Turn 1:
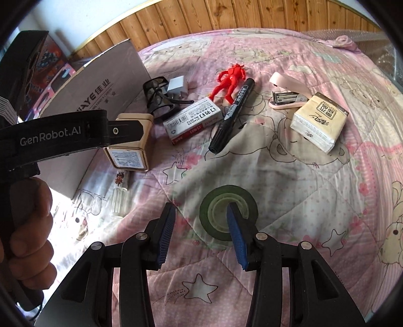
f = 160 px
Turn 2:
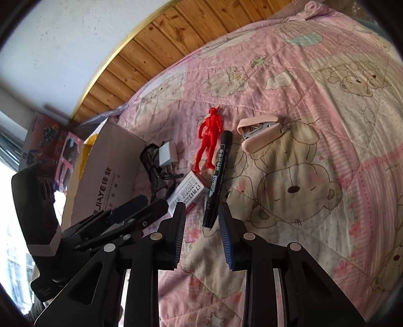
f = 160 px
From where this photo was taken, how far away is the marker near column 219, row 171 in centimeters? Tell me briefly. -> Roughly 19.9 cm from the viewpoint.
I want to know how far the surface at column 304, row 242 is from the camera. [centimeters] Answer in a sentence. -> I'd estimate 11.6 cm.
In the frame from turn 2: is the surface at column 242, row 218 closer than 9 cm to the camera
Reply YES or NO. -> NO.
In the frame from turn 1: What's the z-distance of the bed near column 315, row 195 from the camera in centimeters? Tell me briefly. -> Looks like 11.2 cm.
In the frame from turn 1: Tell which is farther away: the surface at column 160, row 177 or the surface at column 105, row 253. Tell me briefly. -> The surface at column 160, row 177, I'd say.
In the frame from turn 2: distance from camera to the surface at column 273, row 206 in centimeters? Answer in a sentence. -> I'd say 15.3 cm.
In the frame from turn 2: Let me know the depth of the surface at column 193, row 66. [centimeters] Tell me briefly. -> 42.1 cm or so.
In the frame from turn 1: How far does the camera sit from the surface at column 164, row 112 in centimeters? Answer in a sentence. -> That's 19.6 cm.
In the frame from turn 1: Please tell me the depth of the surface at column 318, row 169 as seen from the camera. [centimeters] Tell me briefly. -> Estimated at 12.2 cm.
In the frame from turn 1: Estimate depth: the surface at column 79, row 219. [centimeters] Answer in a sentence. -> It's 16.8 cm away.
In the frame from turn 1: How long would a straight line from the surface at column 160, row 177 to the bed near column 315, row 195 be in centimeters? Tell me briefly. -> Straight line: 15.8 cm.
